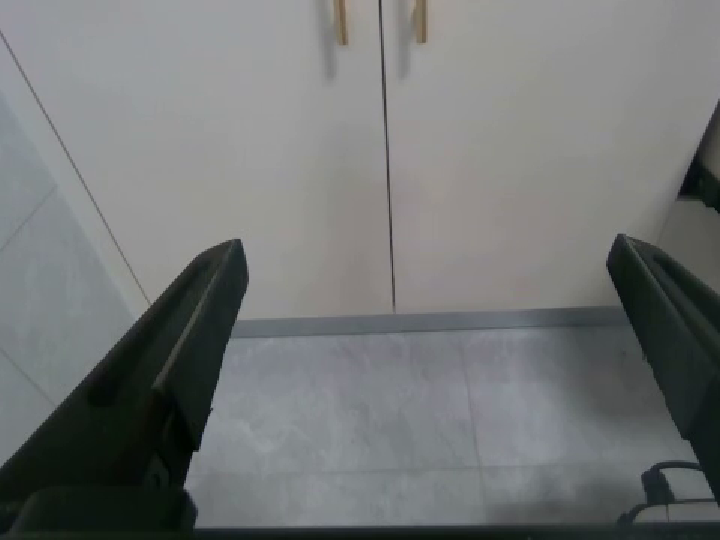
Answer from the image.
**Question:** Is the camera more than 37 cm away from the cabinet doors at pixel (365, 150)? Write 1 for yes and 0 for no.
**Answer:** 1

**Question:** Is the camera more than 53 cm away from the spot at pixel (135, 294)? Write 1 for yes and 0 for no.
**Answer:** 1

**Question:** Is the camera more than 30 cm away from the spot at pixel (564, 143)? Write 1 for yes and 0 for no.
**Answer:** 1

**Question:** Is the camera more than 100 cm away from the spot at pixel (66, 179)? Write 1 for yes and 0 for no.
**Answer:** 0

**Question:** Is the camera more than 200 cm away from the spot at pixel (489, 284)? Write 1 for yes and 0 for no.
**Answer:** 0

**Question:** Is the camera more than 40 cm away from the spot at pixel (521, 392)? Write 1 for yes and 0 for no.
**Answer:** 1

